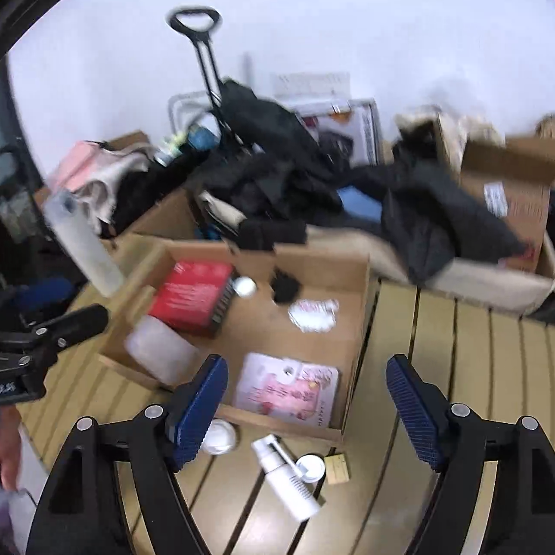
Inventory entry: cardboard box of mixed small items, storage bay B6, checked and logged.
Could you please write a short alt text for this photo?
Black gripper fingers with blue pads reach over a slatted table holding a cardboard box of small items.
Tell me how far into the scene the crumpled white wrapper near x=314, y=314 sits, measured from the camera. Report lengths in millimeters.
approx. 340 mm
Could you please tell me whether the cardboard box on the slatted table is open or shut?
Open at the top
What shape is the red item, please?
Rectangular, like a box
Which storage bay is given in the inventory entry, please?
Bay B6
